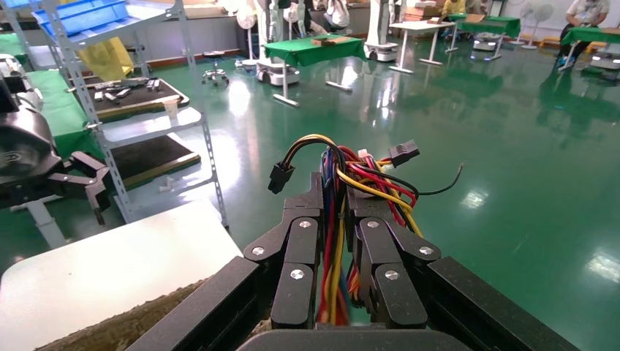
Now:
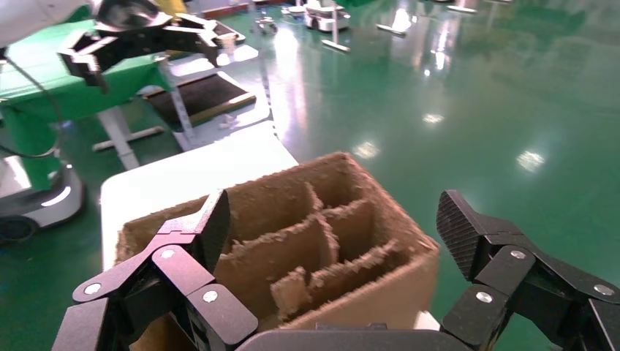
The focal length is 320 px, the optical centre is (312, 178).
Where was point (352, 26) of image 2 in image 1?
[302, 81]
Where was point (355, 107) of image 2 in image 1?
[304, 162]
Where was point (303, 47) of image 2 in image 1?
[255, 99]
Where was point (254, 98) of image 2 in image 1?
[198, 158]
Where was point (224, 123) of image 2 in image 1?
[165, 186]
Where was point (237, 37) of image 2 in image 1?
[181, 100]
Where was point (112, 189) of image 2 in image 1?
[16, 281]
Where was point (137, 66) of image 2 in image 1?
[65, 133]
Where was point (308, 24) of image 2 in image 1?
[260, 78]
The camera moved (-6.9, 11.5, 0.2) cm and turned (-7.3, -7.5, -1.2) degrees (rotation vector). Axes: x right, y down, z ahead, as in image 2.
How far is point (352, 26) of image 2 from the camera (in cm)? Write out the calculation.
In image 1: (302, 81)
Lens distortion: small
With the camera's turn undone = (302, 81) rotated by (7.3, 7.5, 1.2) degrees = (347, 34)
Shift in y = 34 − 26 = 8 px, too small to triangulate
Depth ≈ 471.1 cm
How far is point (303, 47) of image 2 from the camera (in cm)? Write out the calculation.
In image 1: (255, 99)
Lens distortion: small
With the camera's turn undone = (255, 99) rotated by (7.3, 7.5, 1.2) degrees = (298, 55)
Shift in y = 55 − 47 = 8 px, too small to triangulate
Depth ≈ 410.4 cm
